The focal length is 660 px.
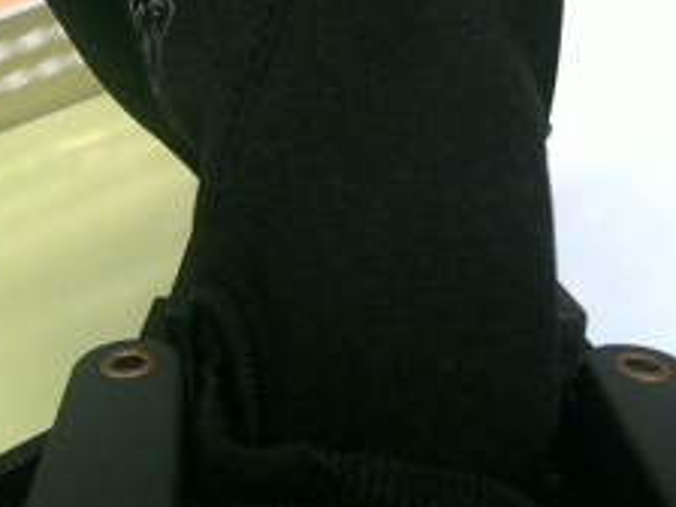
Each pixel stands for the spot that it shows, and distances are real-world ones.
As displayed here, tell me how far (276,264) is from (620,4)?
0.284 meters

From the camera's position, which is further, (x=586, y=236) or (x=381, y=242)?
(x=586, y=236)

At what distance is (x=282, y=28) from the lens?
0.278 feet

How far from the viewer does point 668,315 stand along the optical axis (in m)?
0.241

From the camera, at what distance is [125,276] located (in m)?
0.254

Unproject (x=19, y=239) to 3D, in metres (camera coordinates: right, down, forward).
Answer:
(-0.131, -0.006, 0.262)

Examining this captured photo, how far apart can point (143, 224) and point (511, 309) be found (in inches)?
8.39

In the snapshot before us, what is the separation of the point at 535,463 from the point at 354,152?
0.137 ft

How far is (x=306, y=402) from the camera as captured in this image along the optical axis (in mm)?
75

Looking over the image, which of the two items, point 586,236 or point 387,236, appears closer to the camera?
point 387,236

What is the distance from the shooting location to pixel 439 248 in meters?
0.076

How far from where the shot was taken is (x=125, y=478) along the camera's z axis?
0.058m

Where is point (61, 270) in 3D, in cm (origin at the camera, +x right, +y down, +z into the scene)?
(-11.1, 0.7, 25.6)

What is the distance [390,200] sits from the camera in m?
0.078

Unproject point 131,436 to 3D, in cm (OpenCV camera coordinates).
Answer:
(-2.1, 1.8, 6.4)

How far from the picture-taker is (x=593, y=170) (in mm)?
267

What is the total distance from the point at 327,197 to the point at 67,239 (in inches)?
8.35

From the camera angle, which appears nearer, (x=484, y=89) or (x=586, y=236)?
(x=484, y=89)

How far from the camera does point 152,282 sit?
252 millimetres

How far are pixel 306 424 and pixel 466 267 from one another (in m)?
0.026
